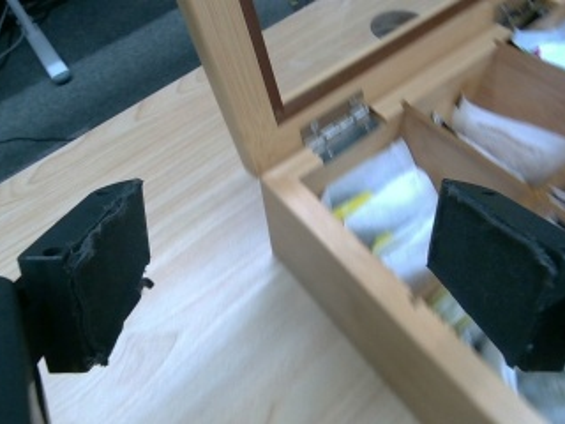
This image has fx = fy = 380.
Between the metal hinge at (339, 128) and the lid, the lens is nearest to the metal hinge.
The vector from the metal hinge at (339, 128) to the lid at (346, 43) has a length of 7 in.
